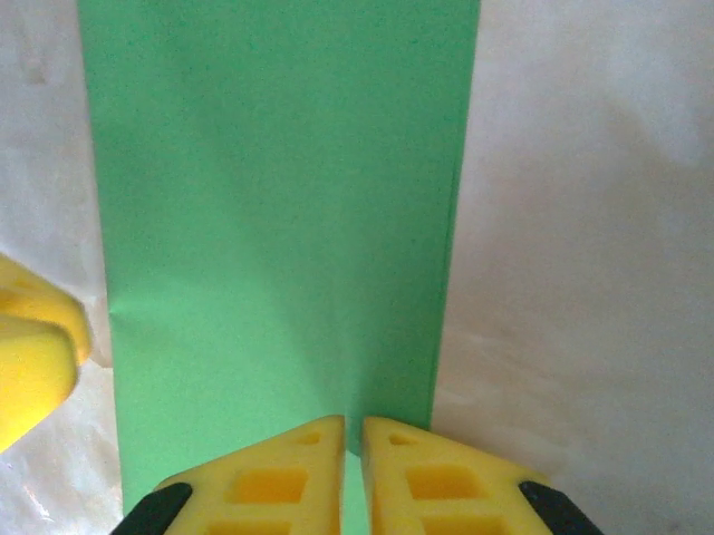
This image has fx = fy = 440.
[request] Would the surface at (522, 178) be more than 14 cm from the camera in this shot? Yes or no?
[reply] no
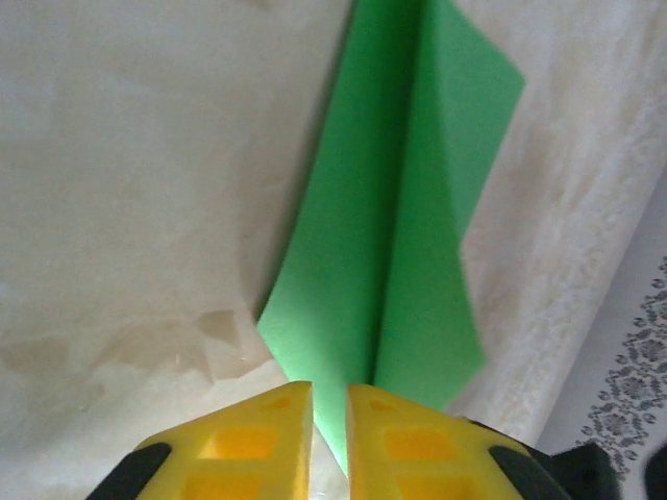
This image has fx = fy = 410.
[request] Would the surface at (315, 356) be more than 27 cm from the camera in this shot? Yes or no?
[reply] no
